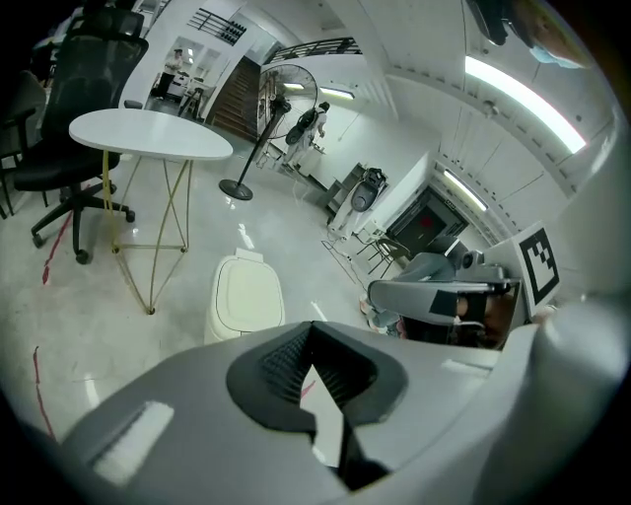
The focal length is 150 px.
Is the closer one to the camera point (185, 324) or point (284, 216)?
point (185, 324)

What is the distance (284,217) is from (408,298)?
1.84 meters

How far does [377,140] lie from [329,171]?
1319 mm

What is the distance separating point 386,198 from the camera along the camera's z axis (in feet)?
9.46

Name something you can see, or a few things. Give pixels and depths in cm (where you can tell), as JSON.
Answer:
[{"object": "standing fan", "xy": [280, 108]}, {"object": "bin", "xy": [245, 295], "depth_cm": 37.8}, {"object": "black office chair", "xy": [70, 118]}]

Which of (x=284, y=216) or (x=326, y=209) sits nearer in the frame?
(x=284, y=216)

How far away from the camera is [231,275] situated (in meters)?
0.39

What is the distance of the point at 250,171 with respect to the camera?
184.0 centimetres

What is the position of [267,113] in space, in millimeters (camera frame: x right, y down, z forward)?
(-1219, -3609, 3031)

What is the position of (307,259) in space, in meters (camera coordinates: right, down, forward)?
(-0.066, 0.102, 1.480)

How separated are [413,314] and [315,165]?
12.919 ft

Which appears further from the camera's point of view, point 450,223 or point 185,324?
point 450,223

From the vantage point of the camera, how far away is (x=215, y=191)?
4.235ft

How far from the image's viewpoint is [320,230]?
2314mm

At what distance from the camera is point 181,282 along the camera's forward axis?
60.2 cm

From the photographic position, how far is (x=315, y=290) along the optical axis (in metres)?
1.24

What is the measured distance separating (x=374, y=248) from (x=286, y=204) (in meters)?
2.39

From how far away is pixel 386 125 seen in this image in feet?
8.33
